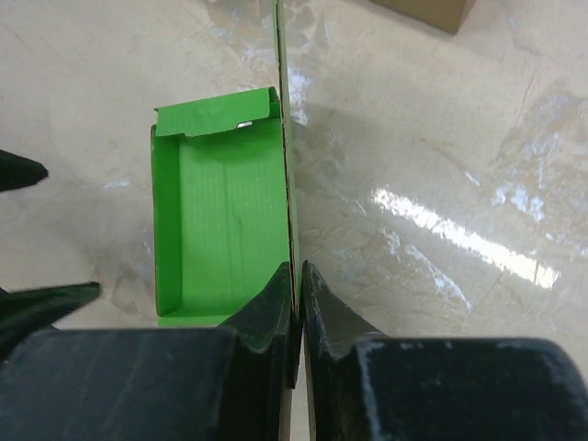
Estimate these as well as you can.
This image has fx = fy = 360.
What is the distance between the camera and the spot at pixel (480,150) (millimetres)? It's roughly 216 mm from the lens.
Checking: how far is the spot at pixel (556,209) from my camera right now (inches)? 8.1 in or so.
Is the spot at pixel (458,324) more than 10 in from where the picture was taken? no
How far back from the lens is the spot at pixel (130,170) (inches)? About 10.5 in.
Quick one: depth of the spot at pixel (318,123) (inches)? Around 9.4 in.
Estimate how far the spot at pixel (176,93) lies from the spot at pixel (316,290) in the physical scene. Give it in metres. About 0.217 m, straight-line.
